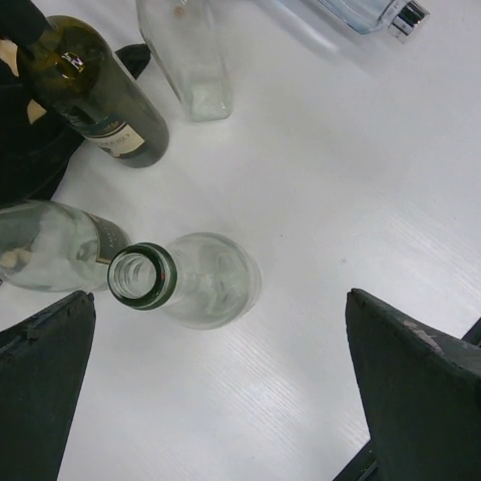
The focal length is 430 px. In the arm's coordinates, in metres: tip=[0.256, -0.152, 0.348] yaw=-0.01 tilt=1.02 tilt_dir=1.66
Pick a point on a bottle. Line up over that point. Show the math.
Bottle: pixel (79, 82)
Going straight down, the gripper lands at: (273, 295)
Offset right in the image: about -0.131 m
Offset up in the image: about 0.163 m
Image right, in the arm's axes = (cos(yaw), sin(yaw)) = (cos(-0.01), sin(-0.01)) = (1.000, -0.010)
Image up, in the arm's axes = (-sin(yaw), cos(yaw)) = (0.010, 1.000)
Move = offset right * image right + offset up * image up = -0.131 * (1.000, -0.010) + 0.163 * (0.010, 1.000) = (-0.129, 0.164) m
New position = tip + move = (0.256, -0.152) + (-0.129, 0.164) = (0.127, 0.012) m
Length of the move = sqrt((-0.129)^2 + 0.164^2) = 0.209 m
Lined up to begin with (within 0.02 m)? 0.209 >= 0.02, so no
